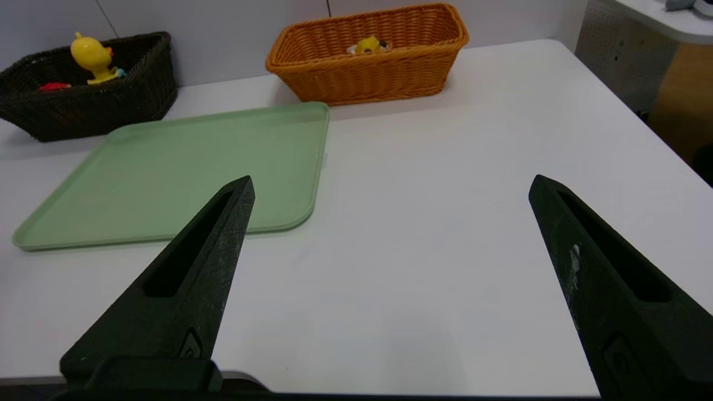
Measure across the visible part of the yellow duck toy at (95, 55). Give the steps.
Actual size: about 5.9 cm
Edges: (78, 64), (111, 48)
Apparent size = sqrt((111 - 78)^2 + (64 - 48)^2) = 37 px
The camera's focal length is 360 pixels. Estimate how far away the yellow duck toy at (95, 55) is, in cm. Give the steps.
Distance = focal length * actual size / apparent size = 360 * 5.9 / 37 = 57.4 cm
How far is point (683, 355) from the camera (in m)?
0.061
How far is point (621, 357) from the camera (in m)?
0.073
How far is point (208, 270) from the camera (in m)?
0.084
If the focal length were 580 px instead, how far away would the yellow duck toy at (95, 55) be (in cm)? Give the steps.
Distance = focal length * actual size / apparent size = 580 * 5.9 / 37 = 92.5 cm
